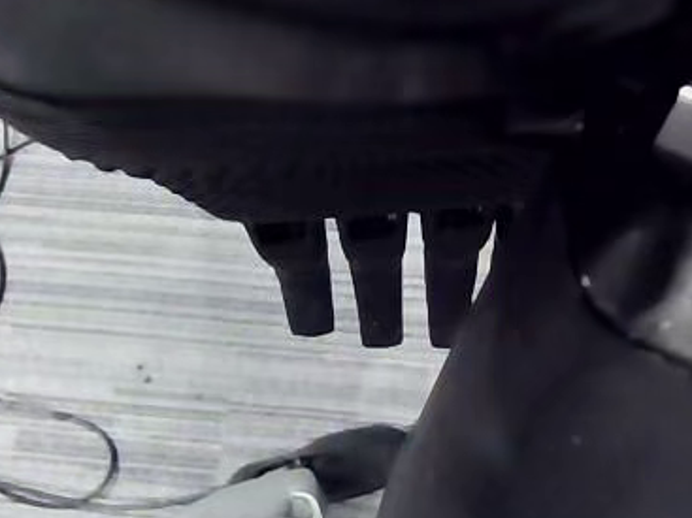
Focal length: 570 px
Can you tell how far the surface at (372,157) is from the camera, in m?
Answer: 0.067m
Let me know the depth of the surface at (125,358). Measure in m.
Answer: 0.667m
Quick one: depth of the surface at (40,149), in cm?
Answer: 75.1cm
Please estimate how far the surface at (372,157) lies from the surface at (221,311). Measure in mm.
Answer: 624mm
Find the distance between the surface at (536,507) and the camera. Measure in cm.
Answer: 5.5cm
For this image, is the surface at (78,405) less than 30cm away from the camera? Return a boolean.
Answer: false
